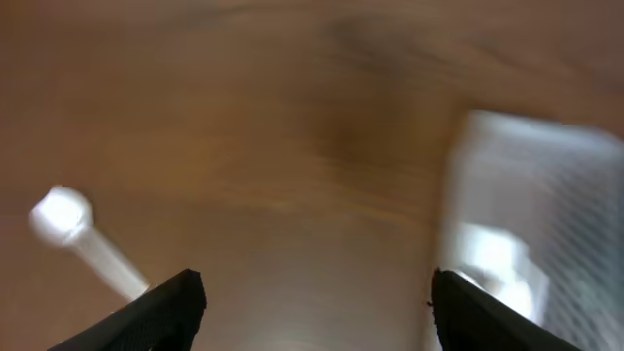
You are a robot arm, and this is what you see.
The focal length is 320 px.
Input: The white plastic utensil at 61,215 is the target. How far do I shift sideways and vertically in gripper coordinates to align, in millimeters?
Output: 303 millimeters left; 136 millimeters down
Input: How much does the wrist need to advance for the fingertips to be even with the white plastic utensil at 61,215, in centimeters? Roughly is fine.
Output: 24 centimeters
